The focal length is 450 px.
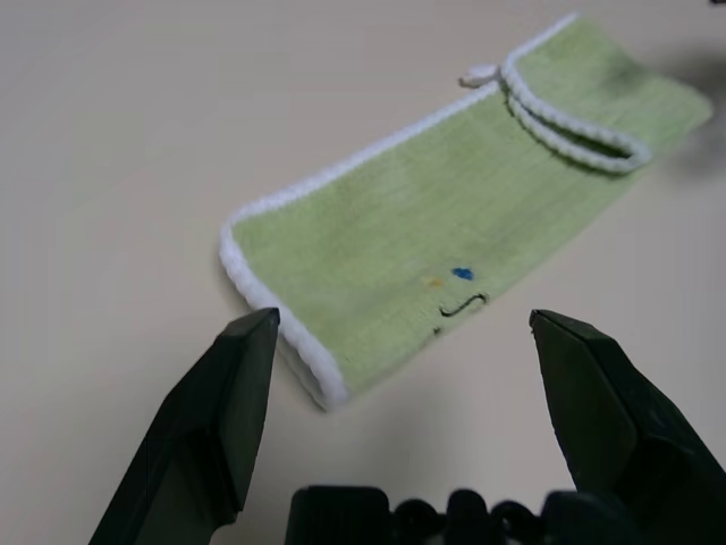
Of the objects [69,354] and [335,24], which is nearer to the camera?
[69,354]

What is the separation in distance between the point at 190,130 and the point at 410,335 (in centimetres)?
17.6

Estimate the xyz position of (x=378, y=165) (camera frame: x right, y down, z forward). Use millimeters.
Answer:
(10, -65, 253)

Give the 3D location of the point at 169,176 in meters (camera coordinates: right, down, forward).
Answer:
(-0.103, -0.056, 0.239)

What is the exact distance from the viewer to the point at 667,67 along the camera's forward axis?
38.2 cm

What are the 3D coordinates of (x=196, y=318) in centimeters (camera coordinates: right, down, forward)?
(-7.4, 1.7, 20.0)

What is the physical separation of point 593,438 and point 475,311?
0.135 metres

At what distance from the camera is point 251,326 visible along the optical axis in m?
0.108

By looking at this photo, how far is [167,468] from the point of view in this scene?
69mm

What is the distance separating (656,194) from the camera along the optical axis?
0.953 ft

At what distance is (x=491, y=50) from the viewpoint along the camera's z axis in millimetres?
353

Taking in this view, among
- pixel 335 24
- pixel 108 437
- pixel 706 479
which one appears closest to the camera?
pixel 706 479

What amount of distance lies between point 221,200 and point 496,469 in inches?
7.27

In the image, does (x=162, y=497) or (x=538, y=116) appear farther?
(x=538, y=116)

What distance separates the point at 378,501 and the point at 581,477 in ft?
0.167

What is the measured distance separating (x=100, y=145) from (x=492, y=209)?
21.9 cm

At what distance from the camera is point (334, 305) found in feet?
0.663

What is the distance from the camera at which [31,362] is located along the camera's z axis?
0.590 feet

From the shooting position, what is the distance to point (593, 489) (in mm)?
84

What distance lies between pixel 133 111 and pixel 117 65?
0.047 metres

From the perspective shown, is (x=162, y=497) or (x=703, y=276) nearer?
(x=162, y=497)

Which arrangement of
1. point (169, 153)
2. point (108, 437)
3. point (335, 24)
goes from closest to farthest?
point (108, 437) → point (169, 153) → point (335, 24)

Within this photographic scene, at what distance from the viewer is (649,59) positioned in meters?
0.385
